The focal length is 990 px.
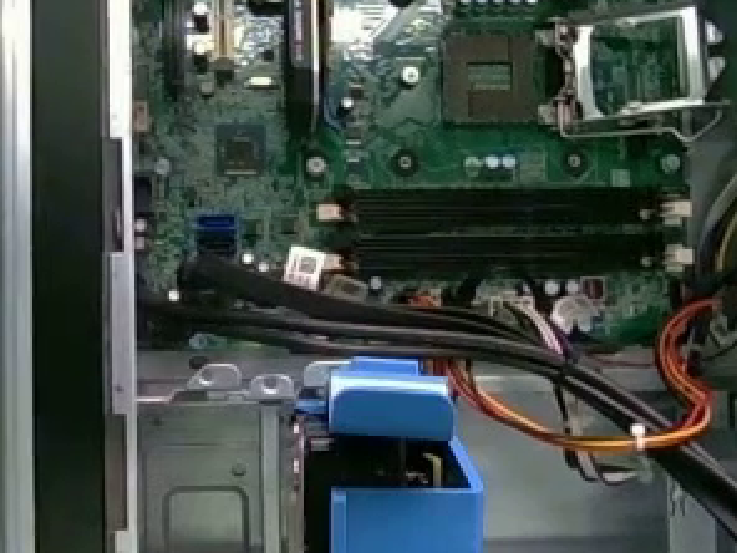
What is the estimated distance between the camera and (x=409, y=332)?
357 mm

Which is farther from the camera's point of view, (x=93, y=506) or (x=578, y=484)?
(x=578, y=484)

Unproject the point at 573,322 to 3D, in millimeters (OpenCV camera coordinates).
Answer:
(87, 20, 425)

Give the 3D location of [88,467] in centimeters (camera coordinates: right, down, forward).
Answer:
(-7.5, 5.1, 25.6)

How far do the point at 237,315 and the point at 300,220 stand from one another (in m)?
0.08

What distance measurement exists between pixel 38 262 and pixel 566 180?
255mm

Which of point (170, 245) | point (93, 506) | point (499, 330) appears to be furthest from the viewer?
point (170, 245)

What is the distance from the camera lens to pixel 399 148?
17.16 inches

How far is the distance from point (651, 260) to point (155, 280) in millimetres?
214

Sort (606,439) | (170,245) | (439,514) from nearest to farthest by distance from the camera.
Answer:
(439,514)
(606,439)
(170,245)

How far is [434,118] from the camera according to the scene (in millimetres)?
439

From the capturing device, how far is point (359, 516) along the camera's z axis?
119 millimetres

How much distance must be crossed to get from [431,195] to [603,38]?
0.348 ft

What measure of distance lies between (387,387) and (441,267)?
300 mm

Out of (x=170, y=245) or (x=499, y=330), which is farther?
(x=170, y=245)

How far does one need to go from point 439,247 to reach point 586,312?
6.8 cm

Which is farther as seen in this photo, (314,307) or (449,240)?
(449,240)

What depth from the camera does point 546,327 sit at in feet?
1.28

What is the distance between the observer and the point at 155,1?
431 millimetres

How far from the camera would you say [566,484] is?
1.453 ft

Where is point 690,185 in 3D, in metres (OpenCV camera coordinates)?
(0.145, -0.040, 0.457)

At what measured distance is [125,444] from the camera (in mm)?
266

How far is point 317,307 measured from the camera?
0.35m
